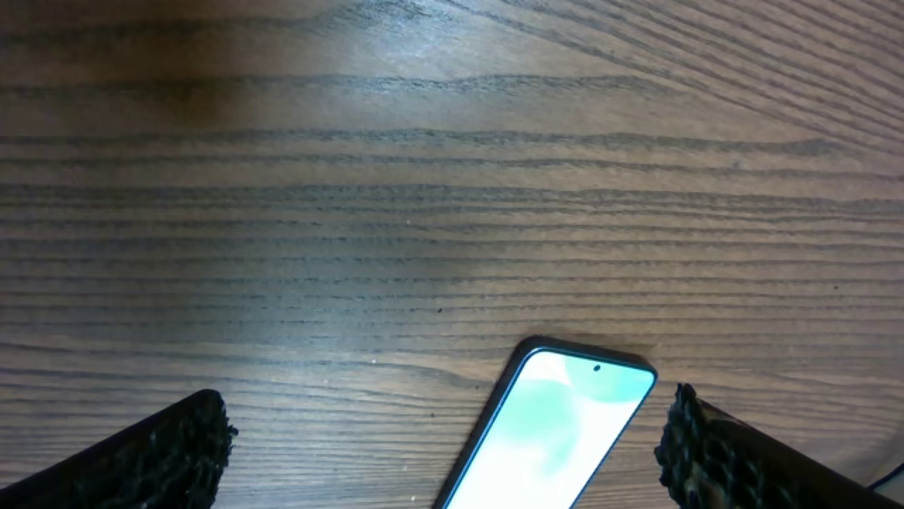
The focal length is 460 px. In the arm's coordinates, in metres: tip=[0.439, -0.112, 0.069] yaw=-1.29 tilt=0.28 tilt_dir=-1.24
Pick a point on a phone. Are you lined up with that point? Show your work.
Phone: at (572, 389)
Where the gripper would land: (391, 261)
Offset right in the image ≈ 0.076 m
Offset up in the image ≈ -0.069 m
Image right, in the arm's axes = (cos(yaw), sin(yaw)) = (cos(-1.29), sin(-1.29)) = (0.277, -0.961)
Image up, in the arm's axes = (-sin(yaw), cos(yaw)) = (0.961, 0.277)
Move = offset right × image right + offset up × image up = 0.076 × (0.277, -0.961) + (-0.069) × (0.961, 0.277) = (-0.045, -0.092) m
Goal = tip + move = (0.439, -0.112) + (-0.045, -0.092) = (0.394, -0.204) m
Distance to move = √((-0.045)² + (-0.092)²) = 0.102 m
Lined up (within 0.02 m)? 0.102 ≥ 0.02, so no
